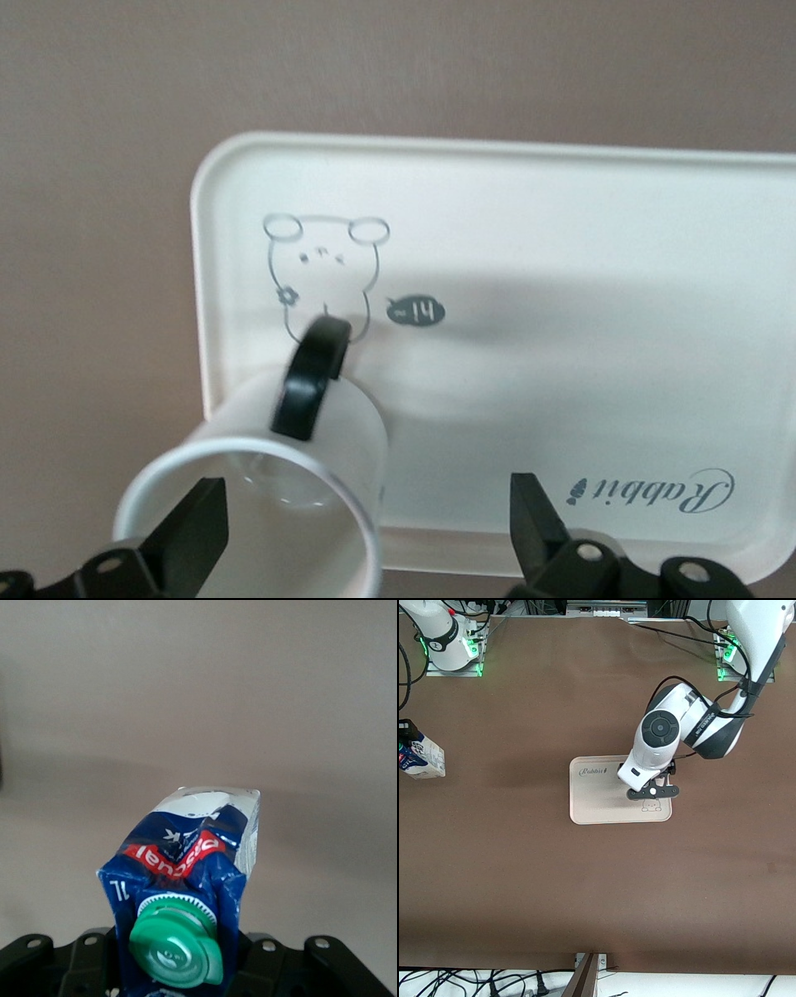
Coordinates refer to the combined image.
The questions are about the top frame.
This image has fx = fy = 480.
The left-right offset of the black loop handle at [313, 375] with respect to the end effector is 0.022 m left.
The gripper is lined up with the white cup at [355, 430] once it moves 0.009 m left and 0.006 m up.
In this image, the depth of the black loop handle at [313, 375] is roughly 0.172 m.
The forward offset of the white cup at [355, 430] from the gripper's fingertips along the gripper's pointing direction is 0.038 m.
